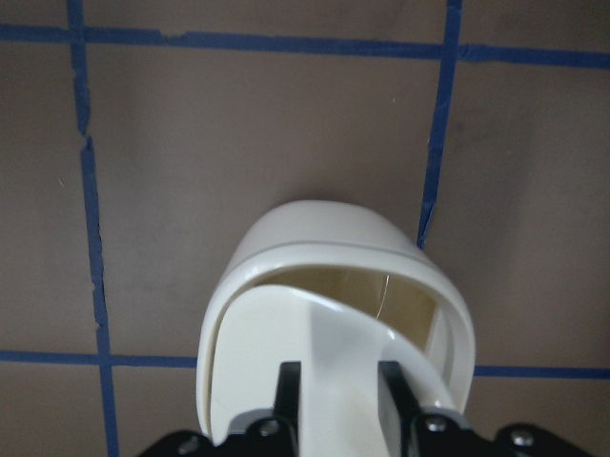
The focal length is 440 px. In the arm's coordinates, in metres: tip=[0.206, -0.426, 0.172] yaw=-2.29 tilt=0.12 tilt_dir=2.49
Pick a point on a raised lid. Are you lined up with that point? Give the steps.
Raised lid: pixel (328, 334)
Where the gripper would land: (337, 372)
Error right in the image ≈ -0.004 m
Error up in the image ≈ 0.015 m
Image right, in the arm's axes = (cos(yaw), sin(yaw)) = (cos(-2.29), sin(-2.29)) = (-0.659, -0.752)
Image up, in the arm's axes = (-sin(yaw), cos(yaw)) = (0.752, -0.659)
Move = error right * image right + error up * image up = -0.004 * (-0.659, -0.752) + 0.015 * (0.752, -0.659) = (0.014, -0.007) m
Goal = tip + move = (0.206, -0.426) + (0.014, -0.007) = (0.220, -0.433) m
Distance to move = sqrt(0.014^2 + (-0.007)^2) = 0.016 m
Lined up (within 0.02 m)? 0.016 < 0.02, so yes
